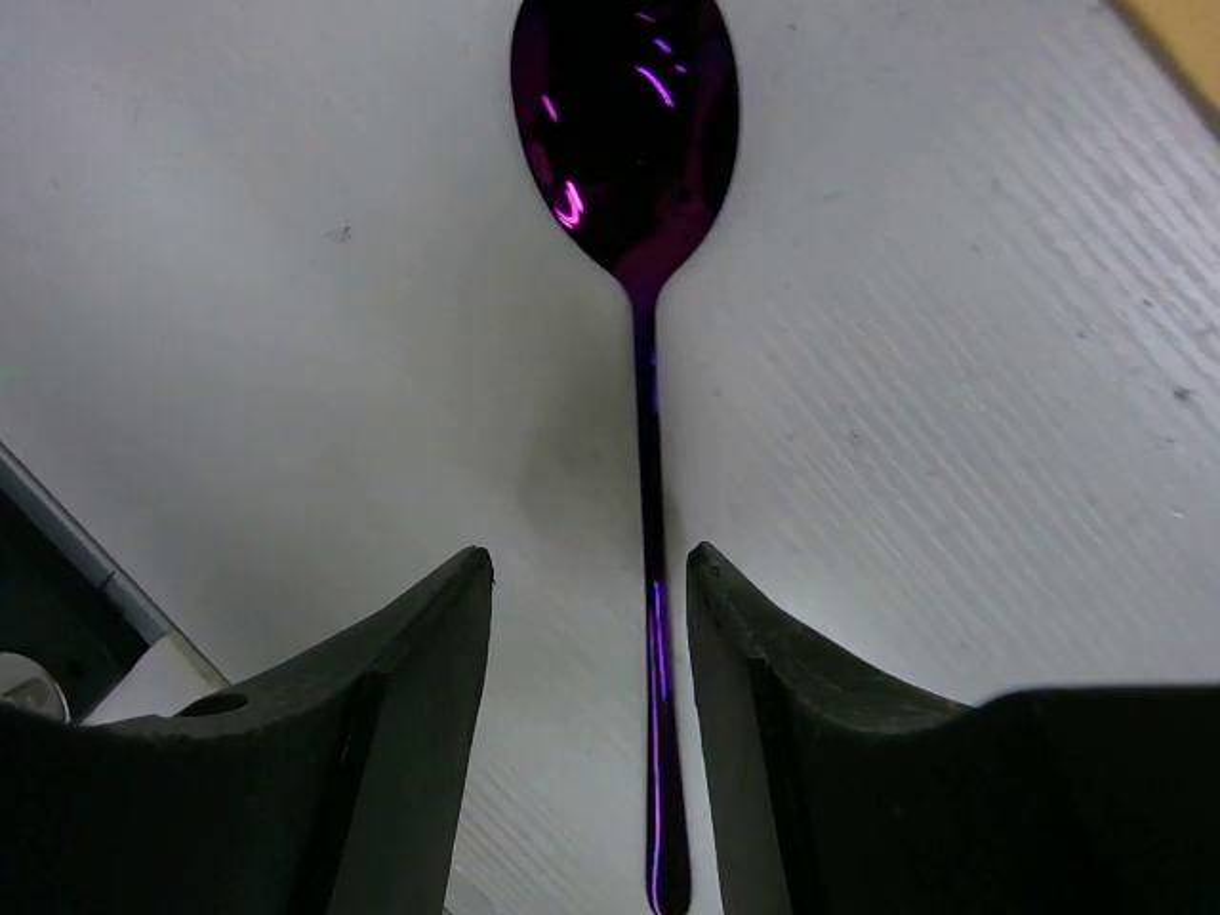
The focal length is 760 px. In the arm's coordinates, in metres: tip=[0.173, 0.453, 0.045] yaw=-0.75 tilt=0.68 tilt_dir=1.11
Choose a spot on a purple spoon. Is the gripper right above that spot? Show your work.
Purple spoon: pixel (624, 86)
Going straight down, the gripper lands at: (603, 539)
Offset right in the picture ≈ 0.007 m
Offset up in the picture ≈ 0.087 m
Picture right, in the arm's axes = (cos(yaw), sin(yaw)) = (cos(-0.75), sin(-0.75)) = (0.732, -0.682)
Picture up, in the arm's axes = (-sin(yaw), cos(yaw)) = (0.682, 0.732)
Move = offset right × picture right + offset up × picture up = 0.007 × (0.732, -0.682) + 0.087 × (0.682, 0.732) = (0.064, 0.059) m
New position = tip + move = (0.173, 0.453) + (0.064, 0.059) = (0.237, 0.512) m
Distance to move = √(0.064² + 0.059²) = 0.087 m
Lined up (within 0.02 m)? 0.087 ≥ 0.02, so no
